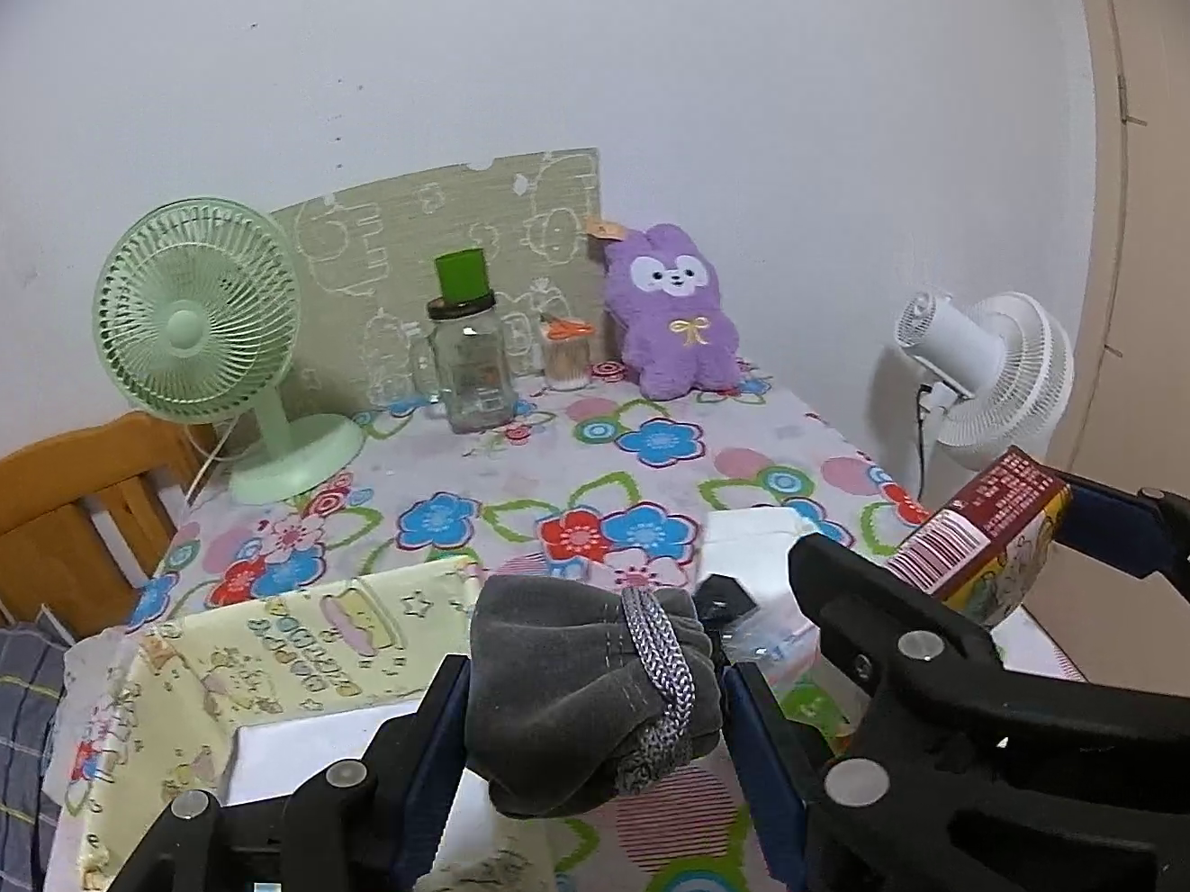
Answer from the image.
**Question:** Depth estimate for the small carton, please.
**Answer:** 9.7 centimetres.

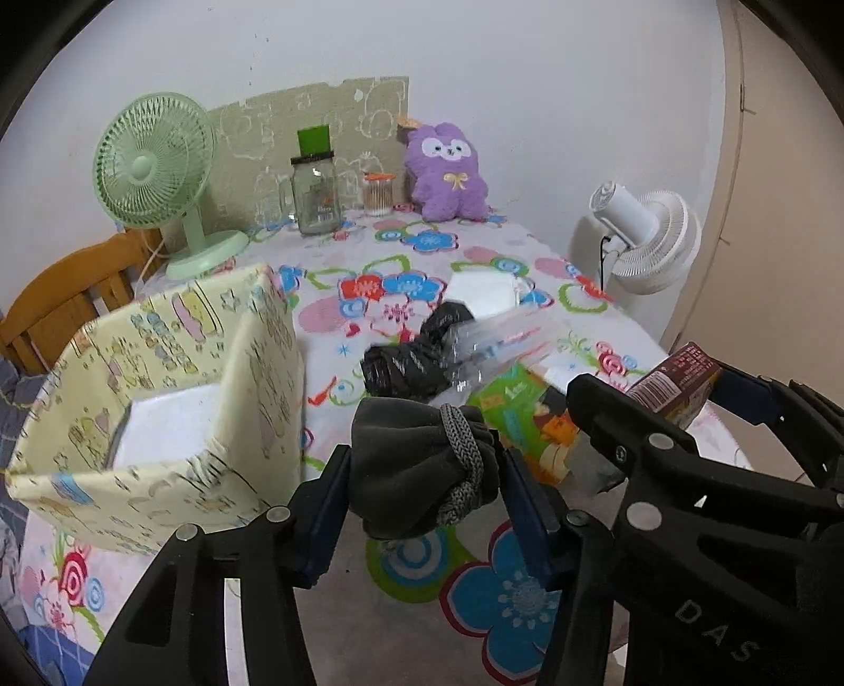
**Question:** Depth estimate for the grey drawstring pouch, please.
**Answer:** 10.4 centimetres.

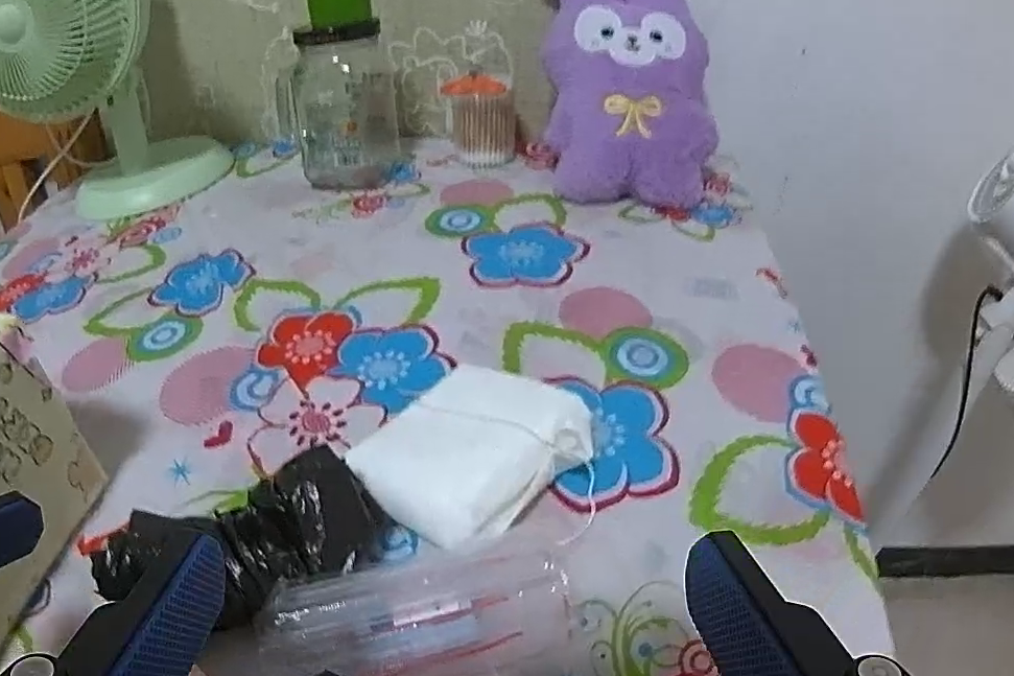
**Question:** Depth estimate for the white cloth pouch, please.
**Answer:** 24.8 centimetres.

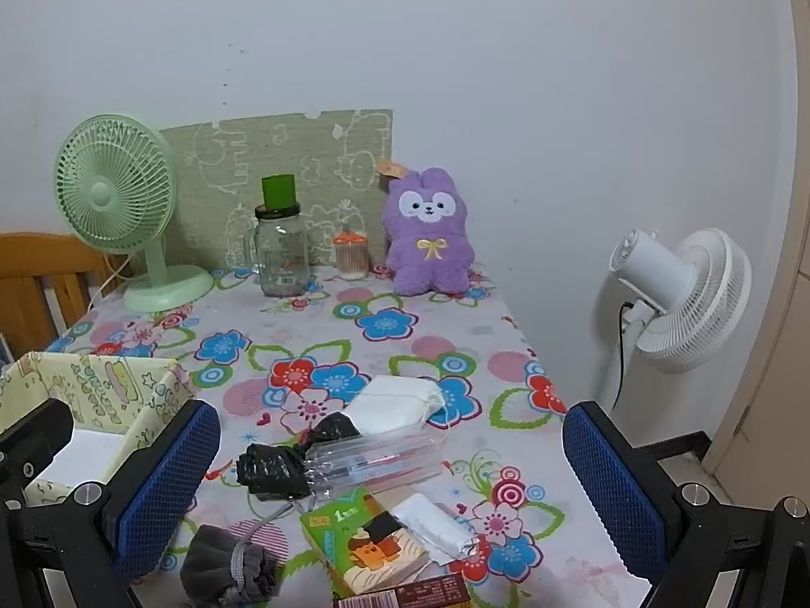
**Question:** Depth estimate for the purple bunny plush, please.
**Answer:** 64.6 centimetres.

